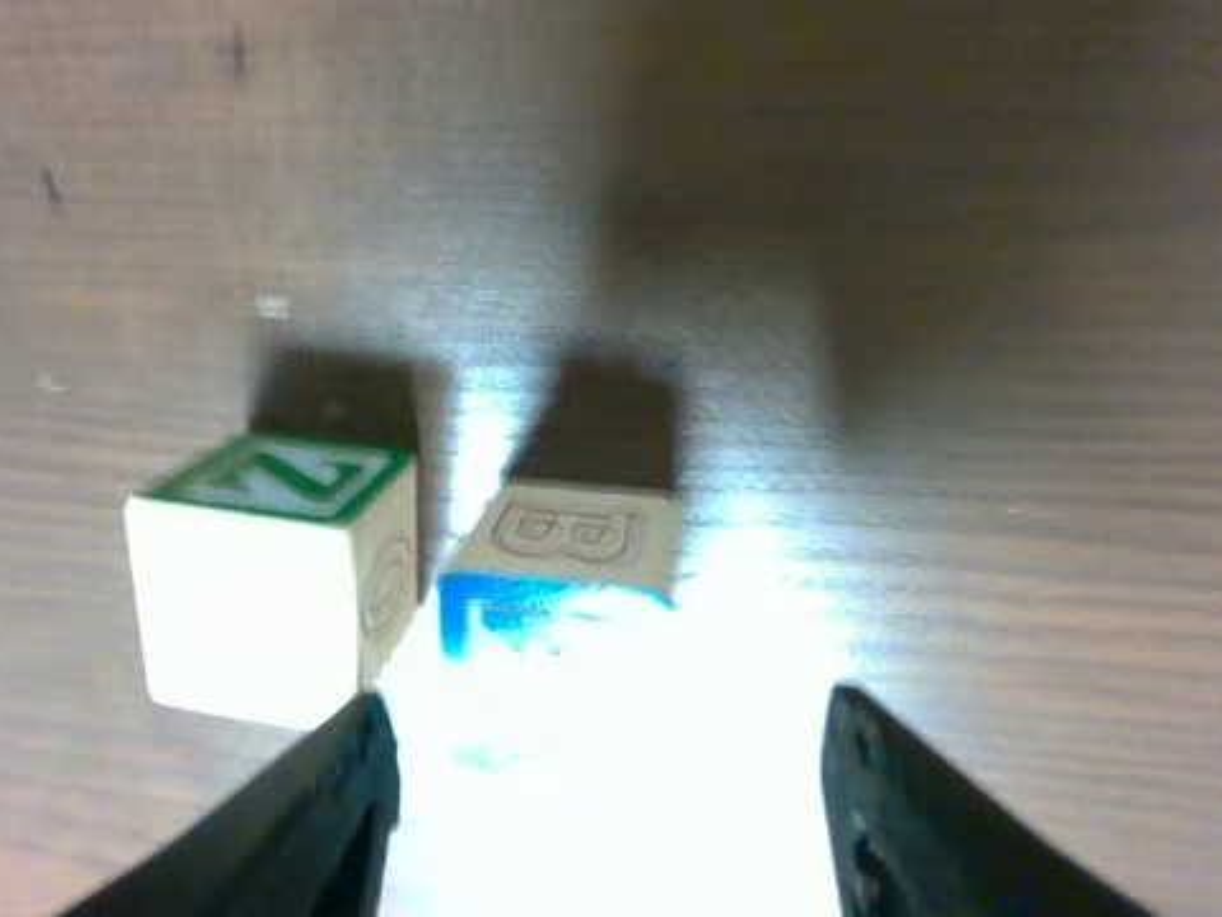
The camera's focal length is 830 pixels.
Question: Quick check: width of the block at pixel (271, 536), in metres?
Answer: About 0.038 metres, judging by the image.

